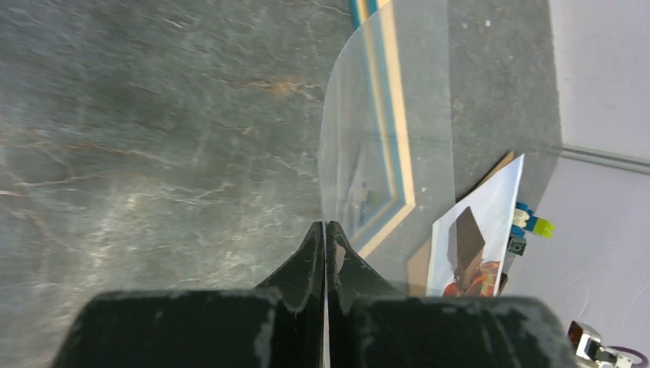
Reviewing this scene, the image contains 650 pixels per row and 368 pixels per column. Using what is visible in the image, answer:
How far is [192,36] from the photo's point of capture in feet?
0.549

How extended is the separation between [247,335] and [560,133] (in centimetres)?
94.1

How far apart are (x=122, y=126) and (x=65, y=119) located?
0.071 feet

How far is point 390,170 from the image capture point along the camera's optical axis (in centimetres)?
33.1

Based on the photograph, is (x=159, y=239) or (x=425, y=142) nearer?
(x=159, y=239)

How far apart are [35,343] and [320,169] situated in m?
0.192

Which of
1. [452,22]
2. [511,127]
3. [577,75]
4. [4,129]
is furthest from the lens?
[577,75]

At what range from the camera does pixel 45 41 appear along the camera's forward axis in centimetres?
13.1

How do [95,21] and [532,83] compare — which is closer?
[95,21]

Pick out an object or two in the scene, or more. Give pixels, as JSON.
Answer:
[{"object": "clear flexible sheet", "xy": [382, 115]}]

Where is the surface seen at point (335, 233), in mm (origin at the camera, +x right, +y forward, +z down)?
(2, 121, 17)

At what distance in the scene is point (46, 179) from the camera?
0.144 m

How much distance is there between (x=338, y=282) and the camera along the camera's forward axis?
0.261 feet

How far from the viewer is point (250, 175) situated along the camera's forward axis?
0.216m

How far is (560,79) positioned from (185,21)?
2.427ft

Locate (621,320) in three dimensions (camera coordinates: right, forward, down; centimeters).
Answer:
(63.2, 71.3, 29.4)

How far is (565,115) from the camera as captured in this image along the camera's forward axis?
2.465 ft

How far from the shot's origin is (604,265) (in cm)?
76.1
